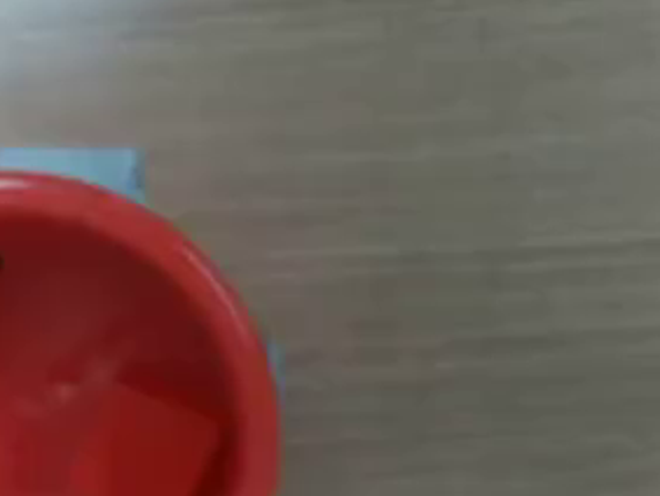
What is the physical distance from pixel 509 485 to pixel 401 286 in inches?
2.15

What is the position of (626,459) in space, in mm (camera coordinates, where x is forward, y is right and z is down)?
(341, 71, 51)

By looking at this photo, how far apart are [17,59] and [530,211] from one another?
0.122 metres

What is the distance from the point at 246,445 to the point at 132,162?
3.67 inches

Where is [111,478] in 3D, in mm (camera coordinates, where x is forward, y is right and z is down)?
(304, -46, 49)

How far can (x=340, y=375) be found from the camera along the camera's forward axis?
13.23 inches

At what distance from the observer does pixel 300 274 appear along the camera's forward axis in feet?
1.094

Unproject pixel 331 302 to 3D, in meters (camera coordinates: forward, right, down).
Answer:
(0.334, 0.000, 0.013)

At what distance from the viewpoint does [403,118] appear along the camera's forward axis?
331 millimetres

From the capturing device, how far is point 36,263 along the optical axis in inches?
12.76

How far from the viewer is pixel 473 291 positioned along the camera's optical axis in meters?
0.335

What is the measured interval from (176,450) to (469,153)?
0.315ft

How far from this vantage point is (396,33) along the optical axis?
329 millimetres

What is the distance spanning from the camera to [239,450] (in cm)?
26.2

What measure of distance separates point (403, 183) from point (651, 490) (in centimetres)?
9.5

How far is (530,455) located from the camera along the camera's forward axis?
34.0 centimetres

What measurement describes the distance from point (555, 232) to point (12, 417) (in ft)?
0.432

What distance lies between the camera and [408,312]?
1.100 ft
